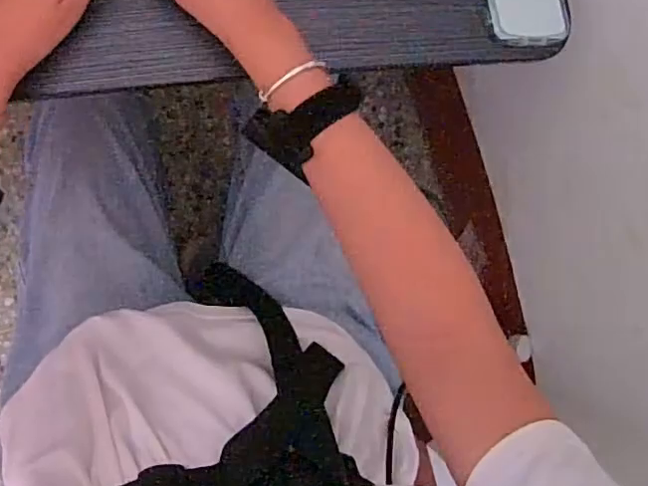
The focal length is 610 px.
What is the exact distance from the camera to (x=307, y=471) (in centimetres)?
37.9

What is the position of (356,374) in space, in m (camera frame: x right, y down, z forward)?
(0.027, 0.100, 0.458)

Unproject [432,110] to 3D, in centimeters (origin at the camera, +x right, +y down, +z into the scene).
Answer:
(16.7, -19.4, 90.1)

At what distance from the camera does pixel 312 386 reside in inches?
17.02

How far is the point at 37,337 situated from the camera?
47.0 cm

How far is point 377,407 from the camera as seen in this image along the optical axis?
462mm

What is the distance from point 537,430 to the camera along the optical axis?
288 millimetres

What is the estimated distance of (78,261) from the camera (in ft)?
1.634

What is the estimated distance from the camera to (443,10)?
0.429 m

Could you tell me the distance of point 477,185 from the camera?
88.1cm

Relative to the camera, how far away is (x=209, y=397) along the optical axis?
40.6 cm
